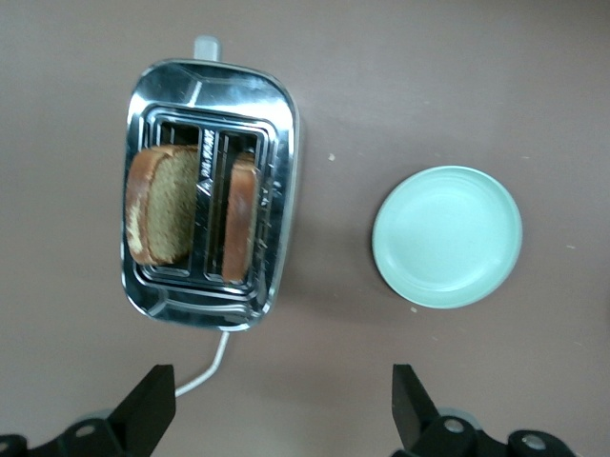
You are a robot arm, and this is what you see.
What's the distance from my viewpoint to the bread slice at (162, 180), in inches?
12.0 in

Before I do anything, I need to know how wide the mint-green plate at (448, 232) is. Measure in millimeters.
202 mm

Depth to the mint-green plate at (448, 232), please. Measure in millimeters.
518 mm

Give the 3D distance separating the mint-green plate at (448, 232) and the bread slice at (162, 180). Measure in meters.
0.385 m

